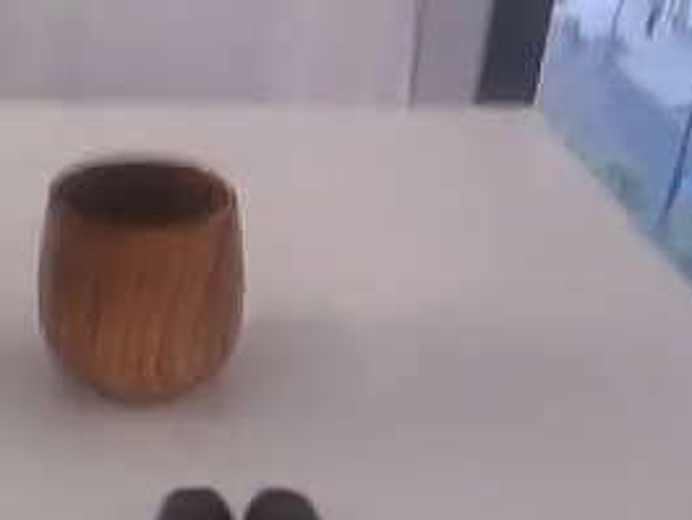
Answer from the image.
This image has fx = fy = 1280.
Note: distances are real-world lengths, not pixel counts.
Pixel (1, 448) to pixel (581, 500), how far?
Answer: 19.6 cm
depth check: pixel (510, 241) vs pixel (45, 416), which is farther
Answer: pixel (510, 241)
So how far away from us is pixel (1, 448) in this picture?
Answer: 42.7 cm
Which one is more distant from the lens: pixel (682, 440) or pixel (11, 142)?
Answer: pixel (11, 142)
How far does the camera sit from pixel (84, 327)?
Answer: 43.7 cm
